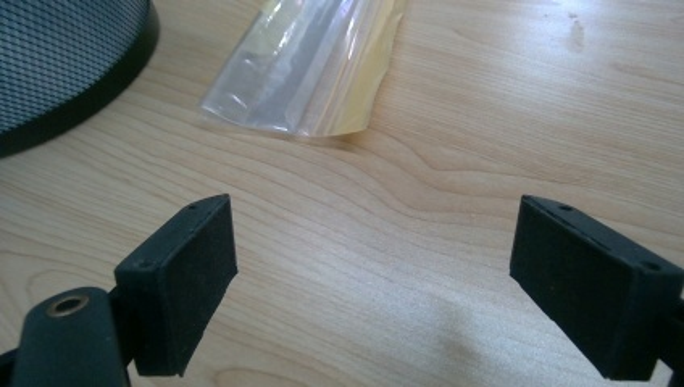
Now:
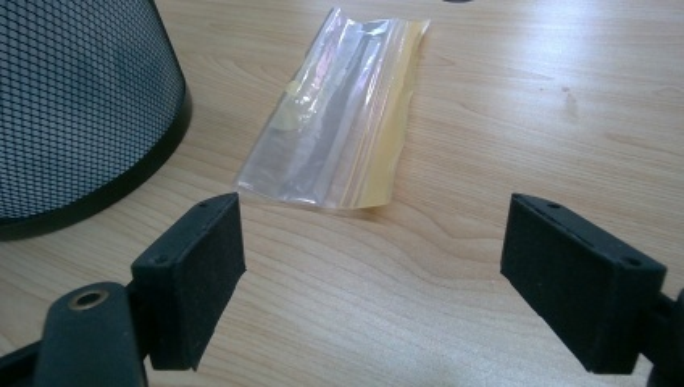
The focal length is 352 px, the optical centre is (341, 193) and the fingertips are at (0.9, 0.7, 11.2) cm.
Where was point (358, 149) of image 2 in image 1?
[338, 75]
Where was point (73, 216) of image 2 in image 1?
[24, 141]
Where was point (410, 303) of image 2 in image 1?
[382, 236]
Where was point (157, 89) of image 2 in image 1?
[115, 9]
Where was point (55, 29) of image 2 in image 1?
out of view
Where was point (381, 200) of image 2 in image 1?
[357, 128]
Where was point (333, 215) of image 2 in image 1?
[305, 144]
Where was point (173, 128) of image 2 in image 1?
[135, 50]
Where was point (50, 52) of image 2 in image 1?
out of view
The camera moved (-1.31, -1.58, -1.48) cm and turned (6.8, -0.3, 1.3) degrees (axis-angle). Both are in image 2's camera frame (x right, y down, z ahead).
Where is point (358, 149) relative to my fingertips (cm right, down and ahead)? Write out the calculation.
Same point in image 1: (338, 75)
Lens distortion: small
With the camera's turn undone = (338, 75) rotated by (-6.8, 0.3, -1.3) degrees = (338, 120)
Disparity in y = 120 - 149 = -29 px
Pixels from centre = 120 - 193 = -73 px
Depth = (focal length * move down - pixels from centre * move ahead) / disparity = (352 * (-1.58) - (-73) * (-1.48)) / (-29) = (-556.16 - 108.04) / (-29) = -664.2 / (-29) = 22.9 cm
Right of the camera = (x - centre x) * depth / focal length = (358 - 341) * 22.9 / 352 = 1.1 cm
Down from the camera = (y - centre y) * depth / focal length = (149 - 193) * 22.9 / 352 = -2.9 cm
From the fingertips = (right, down, depth) - fingertips = (1.1, -2.9, 22.9) - (0.9, 0.7, 11.2) = (0.2, -3.6, 11.7) cm
Would the fingertips close on that exact spot? no
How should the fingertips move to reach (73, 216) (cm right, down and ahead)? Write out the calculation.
Same point in image 1: (24, 141)
Lens distortion: small
With the camera's turn undone = (24, 141) rotated by (-6.8, 0.3, -1.3) degrees = (30, 190)
Disparity in x = 30 - 73 = -43 px
Pixels from centre = 30 - 341 = -311 px
Depth = (focal length * move right - pixels from centre * move ahead) / disparity = (352 * (-1.31) - (-311) * (-1.48)) / (-43) = (-461.12 - 460.28) / (-43) = -921.4 / (-43) = 21.4 cm
Right of the camera: about -16.5 cm
Down from the camera: about 1.5 cm
From the fingertips = (right, down, depth) - fingertips = (-16.5, 1.5, 21.4) - (0.9, 0.7, 11.2) = (-17.4, 0.8, 10.2) cm
Would the fingertips close on that exact spot? no
